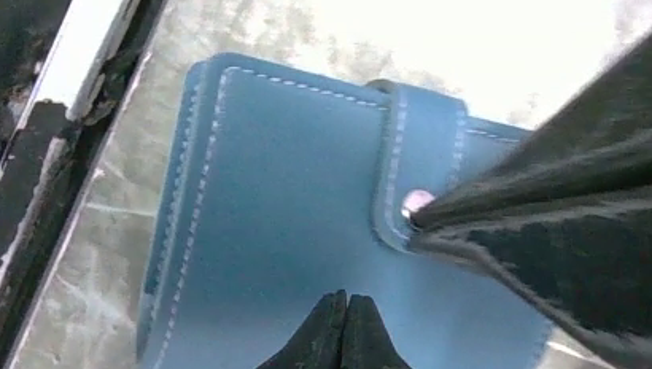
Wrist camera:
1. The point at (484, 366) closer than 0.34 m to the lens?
Yes
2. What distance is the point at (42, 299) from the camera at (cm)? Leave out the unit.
16.6
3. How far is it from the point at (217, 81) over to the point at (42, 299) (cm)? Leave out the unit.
7.1
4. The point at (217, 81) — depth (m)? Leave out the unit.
0.138
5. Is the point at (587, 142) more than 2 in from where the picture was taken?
Yes
